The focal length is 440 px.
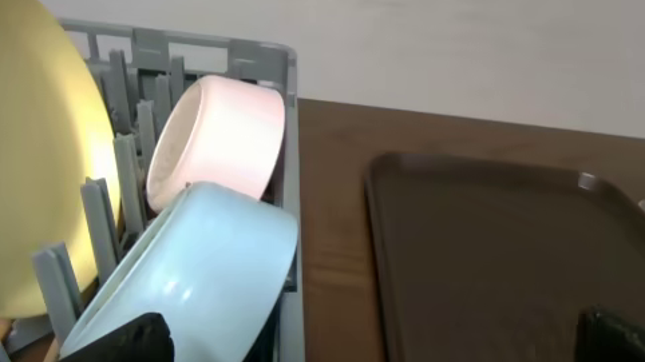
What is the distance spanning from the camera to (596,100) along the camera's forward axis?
0.595 m

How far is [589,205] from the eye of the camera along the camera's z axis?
0.448 meters

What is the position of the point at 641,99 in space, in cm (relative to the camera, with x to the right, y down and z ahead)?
(47.0, -12.1, 59.2)

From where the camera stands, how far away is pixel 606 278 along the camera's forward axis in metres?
0.353

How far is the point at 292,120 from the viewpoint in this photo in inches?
12.66

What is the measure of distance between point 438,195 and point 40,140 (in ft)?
1.076

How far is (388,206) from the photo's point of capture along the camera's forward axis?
0.410 m

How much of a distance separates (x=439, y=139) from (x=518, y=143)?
0.115 m

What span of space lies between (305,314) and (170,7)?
42.7cm

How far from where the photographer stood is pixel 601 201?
0.457m

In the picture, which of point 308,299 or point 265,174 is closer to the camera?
point 265,174

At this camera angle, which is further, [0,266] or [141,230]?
[141,230]

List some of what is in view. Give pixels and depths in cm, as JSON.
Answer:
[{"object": "white bowl", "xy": [216, 140], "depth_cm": 26.7}, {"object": "blue bowl", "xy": [190, 294], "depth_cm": 15.9}]

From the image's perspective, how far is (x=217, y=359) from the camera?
0.504ft

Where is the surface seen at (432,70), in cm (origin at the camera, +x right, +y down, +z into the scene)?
(15.1, -15.1, 57.8)

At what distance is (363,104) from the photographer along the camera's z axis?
23.94 inches

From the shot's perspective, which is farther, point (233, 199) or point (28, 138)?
point (28, 138)

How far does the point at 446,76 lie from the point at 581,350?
21.37 inches
